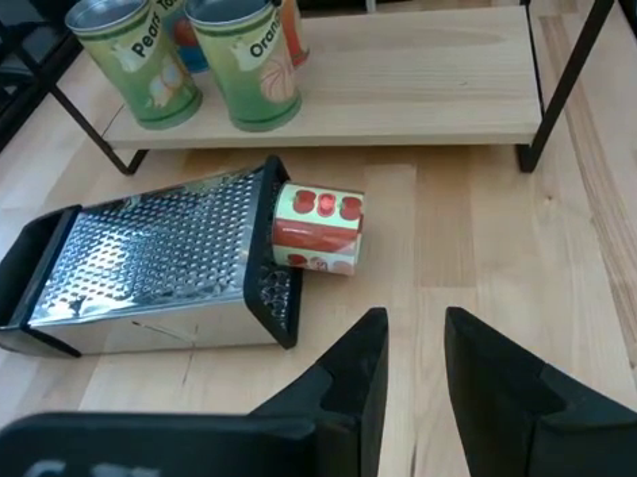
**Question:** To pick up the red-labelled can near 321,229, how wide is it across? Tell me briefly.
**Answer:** The red-labelled can near 321,229 measures 2.3 inches across.

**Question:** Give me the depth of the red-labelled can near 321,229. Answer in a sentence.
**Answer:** Looking through the camera, the red-labelled can near 321,229 is about 11.7 inches away.

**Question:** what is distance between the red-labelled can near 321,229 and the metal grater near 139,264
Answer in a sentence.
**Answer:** The direct distance between the red-labelled can near 321,229 and the metal grater near 139,264 works out to 4.9 inches.

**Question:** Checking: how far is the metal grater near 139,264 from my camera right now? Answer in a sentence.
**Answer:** The distance from the camera to the metal grater near 139,264 is 11.6 inches.

